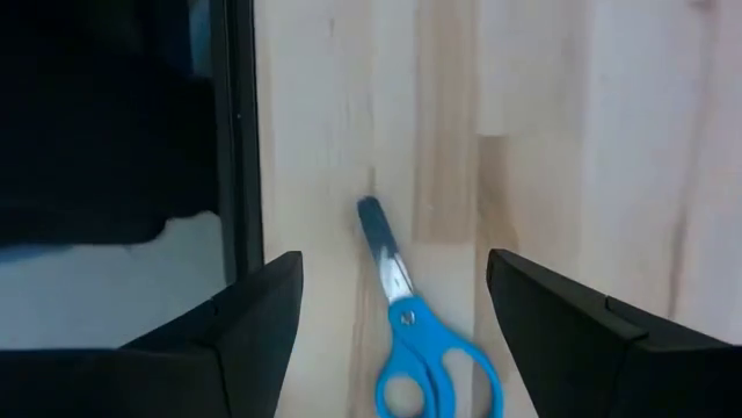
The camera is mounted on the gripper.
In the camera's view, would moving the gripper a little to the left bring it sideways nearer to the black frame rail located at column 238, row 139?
Yes
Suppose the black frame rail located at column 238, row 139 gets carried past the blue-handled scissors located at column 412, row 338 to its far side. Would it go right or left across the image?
Right
